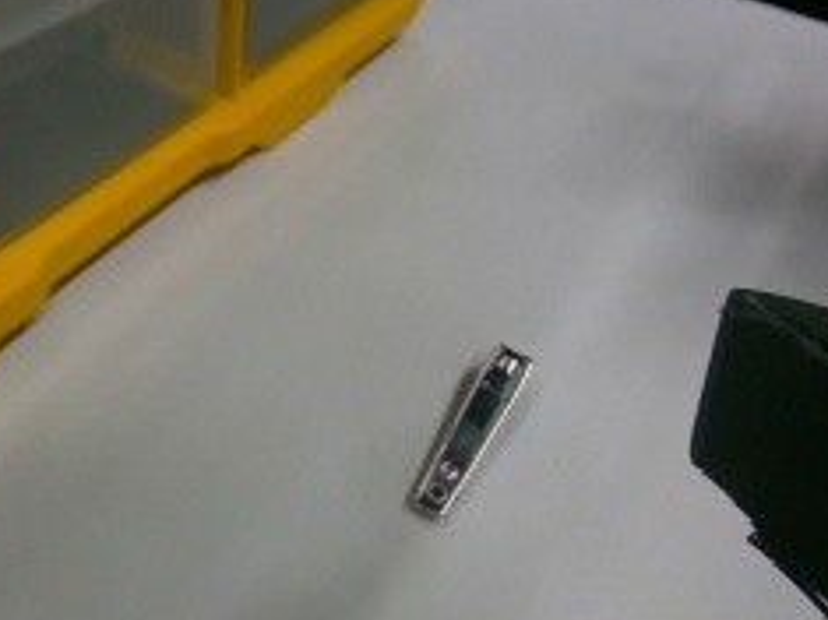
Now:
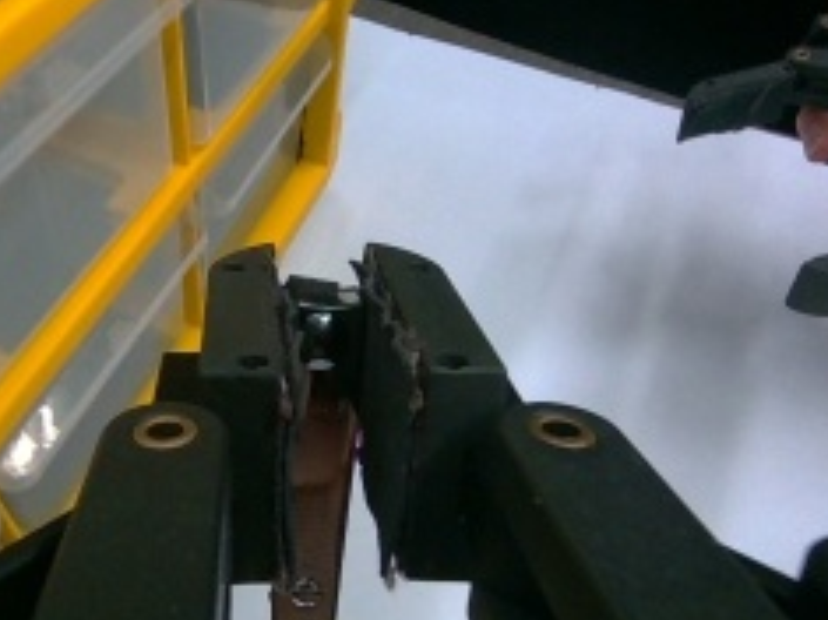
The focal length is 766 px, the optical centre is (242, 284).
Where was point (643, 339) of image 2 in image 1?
[774, 217]
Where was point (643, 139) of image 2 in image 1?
[792, 47]
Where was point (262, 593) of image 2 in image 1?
[253, 377]
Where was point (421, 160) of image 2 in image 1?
[521, 29]
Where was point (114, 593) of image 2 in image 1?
on the gripper
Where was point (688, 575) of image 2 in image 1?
on the gripper
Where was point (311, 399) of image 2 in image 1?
out of view
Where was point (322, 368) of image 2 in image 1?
out of view
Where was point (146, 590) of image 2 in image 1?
on the gripper
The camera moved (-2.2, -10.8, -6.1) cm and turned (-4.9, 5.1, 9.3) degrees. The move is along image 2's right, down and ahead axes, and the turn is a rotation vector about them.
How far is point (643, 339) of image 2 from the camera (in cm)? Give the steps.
Match in image 1: (774, 217)
Lens distortion: small
Corrected for the turn = (774, 217) rotated by (4.9, -5.1, -9.3) degrees = (664, 79)
Disparity in y = 79 - 339 = -260 px
Pixels from centre = 79 - 284 = -205 px
Depth = (focal length * move down - pixels from centre * move ahead) / disparity = (766 * (-10.8) - (-205) * (-6.1)) / (-260) = (-8272.8 - 1250.5) / (-260) = -9523.3 / (-260) = 36.6 cm
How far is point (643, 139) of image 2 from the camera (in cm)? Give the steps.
Match in image 1: (792, 47)
Lens distortion: small
Corrected for the turn = (792, 47) rotated by (4.9, -5.1, -9.3) degrees = (663, -91)
Disparity in y = -91 - 139 = -230 px
Pixels from centre = -91 - 284 = -375 px
Depth = (focal length * move down - pixels from centre * move ahead) / disparity = (766 * (-10.8) - (-375) * (-6.1)) / (-230) = (-8272.8 - 2287.5) / (-230) = -10560.3 / (-230) = 45.9 cm
